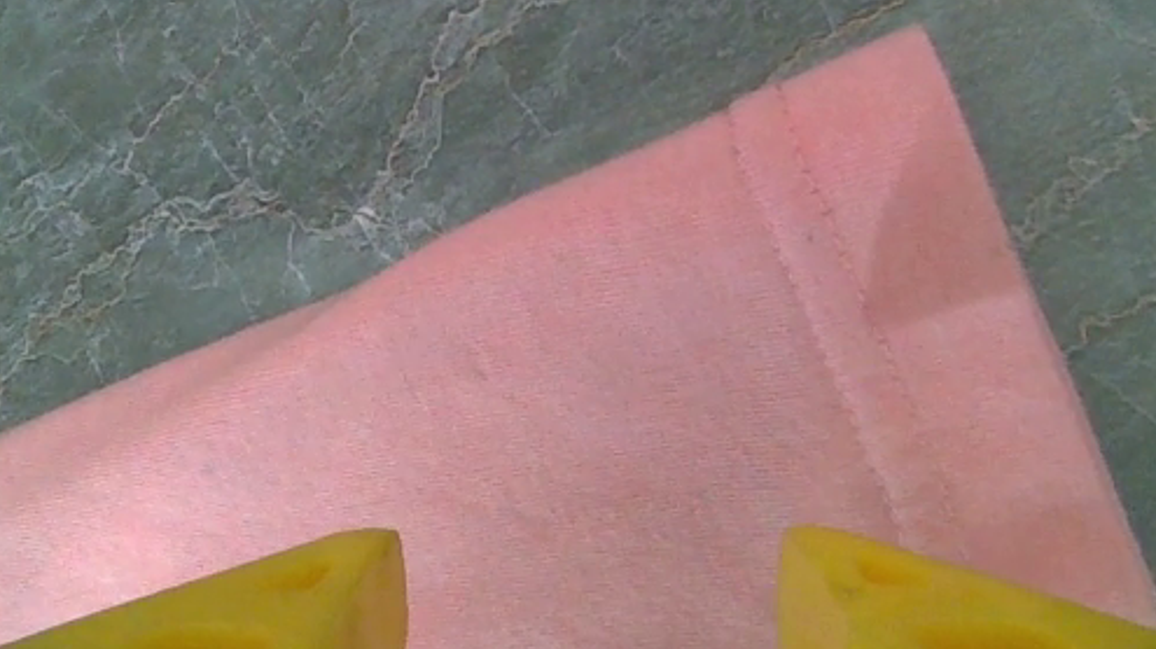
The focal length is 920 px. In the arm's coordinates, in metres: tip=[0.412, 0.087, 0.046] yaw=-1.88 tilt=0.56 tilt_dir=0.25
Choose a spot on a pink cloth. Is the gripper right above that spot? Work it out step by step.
Pink cloth: at (767, 325)
Spot straight below the gripper: (653, 498)
Error right in the picture ≈ 0.014 m
Error up in the picture ≈ 0.022 m
Picture right, in the arm's axes = (cos(yaw), sin(yaw)) = (cos(-1.88), sin(-1.88)) = (-0.304, -0.953)
Picture up, in the arm's axes = (-sin(yaw), cos(yaw)) = (0.953, -0.304)
Move = error right * picture right + error up * picture up = 0.014 * (-0.304, -0.953) + 0.022 * (0.953, -0.304) = (0.017, -0.020) m
New position = tip + move = (0.412, 0.087) + (0.017, -0.020) = (0.429, 0.067) m
Length of the move = sqrt(0.017^2 + (-0.020)^2) = 0.026 m
Lined up (within 0.02 m)? 0.026 >= 0.02, so no
